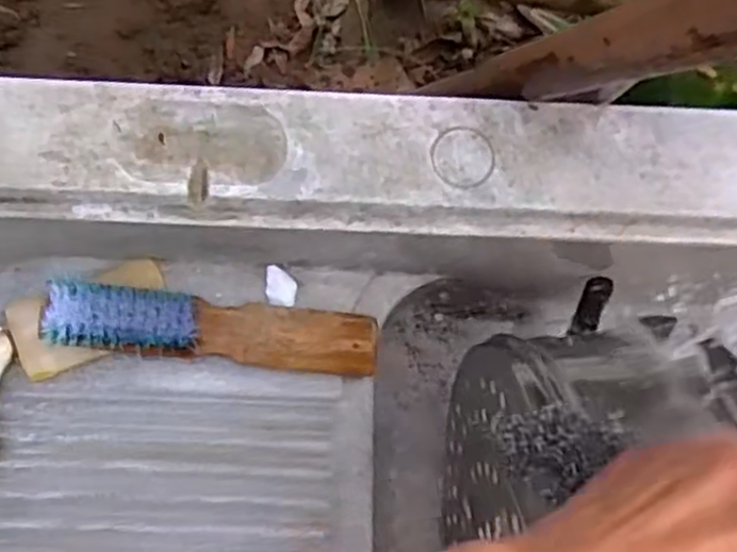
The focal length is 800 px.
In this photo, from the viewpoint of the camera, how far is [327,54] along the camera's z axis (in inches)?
55.90

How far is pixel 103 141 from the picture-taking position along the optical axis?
1.448ft

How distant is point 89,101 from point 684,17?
308 millimetres

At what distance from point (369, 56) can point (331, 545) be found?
1087 mm

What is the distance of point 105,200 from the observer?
44.4 cm

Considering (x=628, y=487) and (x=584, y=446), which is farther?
(x=584, y=446)

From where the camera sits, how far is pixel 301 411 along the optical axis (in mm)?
513

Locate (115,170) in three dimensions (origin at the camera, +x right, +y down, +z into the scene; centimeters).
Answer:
(-14.1, -5.9, 43.6)

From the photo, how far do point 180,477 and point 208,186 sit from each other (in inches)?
7.13

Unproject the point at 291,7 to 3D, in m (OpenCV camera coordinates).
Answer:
(-0.141, -0.481, 1.441)

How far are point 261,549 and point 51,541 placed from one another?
126mm

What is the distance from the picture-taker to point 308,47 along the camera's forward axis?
4.649ft

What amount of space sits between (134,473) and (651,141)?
36.8cm

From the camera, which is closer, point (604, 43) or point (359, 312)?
point (604, 43)

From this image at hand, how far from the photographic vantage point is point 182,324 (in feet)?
1.584

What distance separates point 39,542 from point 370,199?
0.928 feet

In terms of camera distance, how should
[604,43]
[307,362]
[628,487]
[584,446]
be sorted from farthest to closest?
[307,362], [604,43], [584,446], [628,487]

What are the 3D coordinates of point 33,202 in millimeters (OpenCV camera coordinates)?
(-189, -42, 437)

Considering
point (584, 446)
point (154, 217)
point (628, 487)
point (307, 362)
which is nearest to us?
point (628, 487)

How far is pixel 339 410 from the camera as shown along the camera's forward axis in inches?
20.43

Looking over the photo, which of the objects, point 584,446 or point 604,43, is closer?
point 584,446

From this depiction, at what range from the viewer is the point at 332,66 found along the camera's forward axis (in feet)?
4.642

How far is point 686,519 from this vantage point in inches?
9.73
